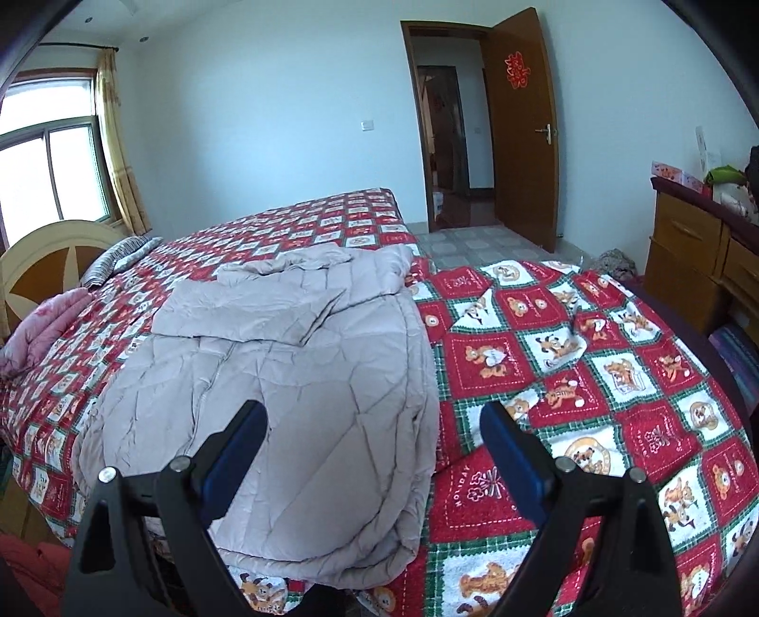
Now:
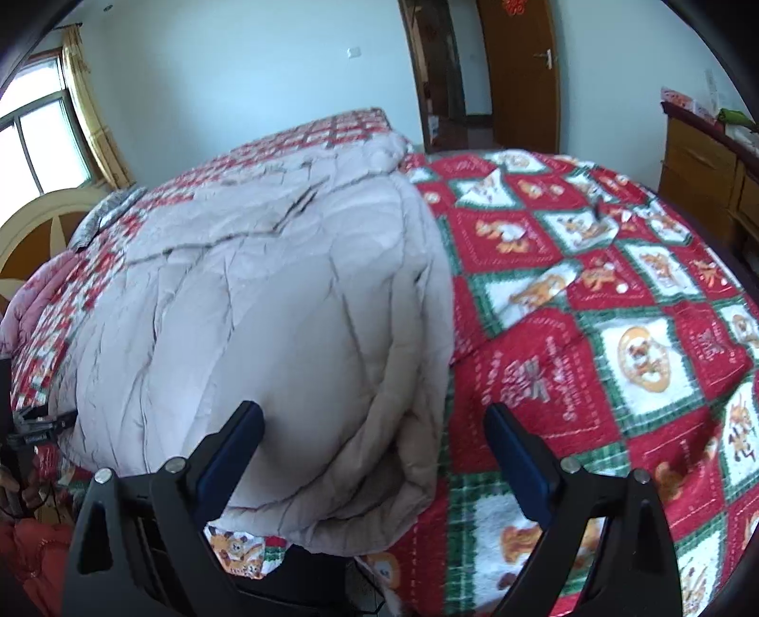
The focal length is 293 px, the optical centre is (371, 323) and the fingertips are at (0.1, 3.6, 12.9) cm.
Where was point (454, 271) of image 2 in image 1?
[444, 396]
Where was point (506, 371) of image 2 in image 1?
[472, 478]
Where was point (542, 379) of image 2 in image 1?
[498, 483]
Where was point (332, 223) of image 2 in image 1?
[351, 349]
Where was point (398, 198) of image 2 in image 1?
[404, 328]
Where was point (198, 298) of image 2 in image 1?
[235, 395]
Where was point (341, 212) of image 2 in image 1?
[358, 339]
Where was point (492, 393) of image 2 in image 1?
[460, 493]
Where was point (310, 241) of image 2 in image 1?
[333, 364]
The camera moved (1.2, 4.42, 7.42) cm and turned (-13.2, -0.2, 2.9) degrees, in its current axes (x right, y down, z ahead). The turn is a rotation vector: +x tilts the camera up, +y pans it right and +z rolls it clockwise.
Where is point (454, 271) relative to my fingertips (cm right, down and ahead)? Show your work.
Match in image 1: (444, 396)
Lens distortion: too large to triangulate
Depth by eye ≈ 21.9 cm
Right of the camera ≈ 6.4 cm
Down from the camera ≈ -4.0 cm
From the fingertips = (right, down, depth) - fingertips = (6.4, -4.0, 21.9) - (0.1, 3.6, 12.9) = (6.3, -7.6, 9.0) cm
Would closing now pinch that exact spot? no
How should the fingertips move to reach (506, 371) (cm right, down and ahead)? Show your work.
Match in image 1: (472, 478)
Lens distortion: too large to triangulate
Depth by eye ≈ 15.0 cm
Right of the camera ≈ 7.5 cm
Down from the camera ≈ 2.7 cm
From the fingertips = (right, down, depth) - fingertips = (7.5, 2.7, 15.0) - (0.1, 3.6, 12.9) = (7.4, -0.9, 2.1) cm
Would closing now pinch that exact spot? no
